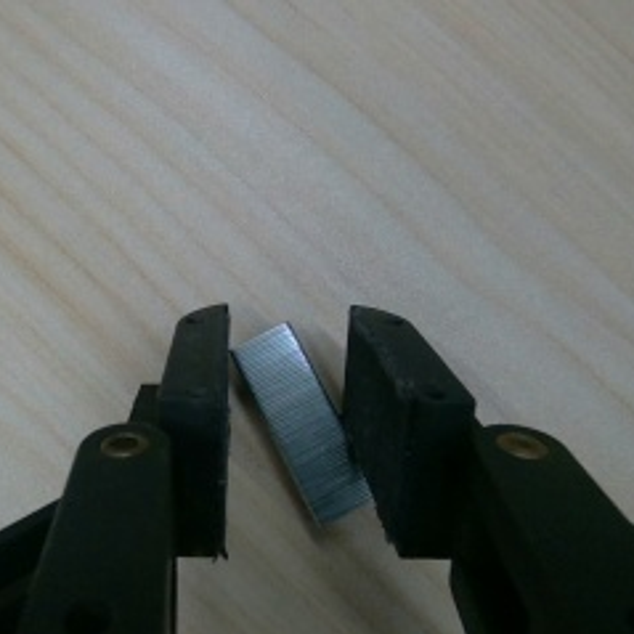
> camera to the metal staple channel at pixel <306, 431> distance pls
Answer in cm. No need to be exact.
~9 centimetres.
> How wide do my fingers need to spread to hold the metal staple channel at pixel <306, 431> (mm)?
~10 millimetres.
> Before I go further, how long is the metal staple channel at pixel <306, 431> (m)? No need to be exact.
~0.03 metres.
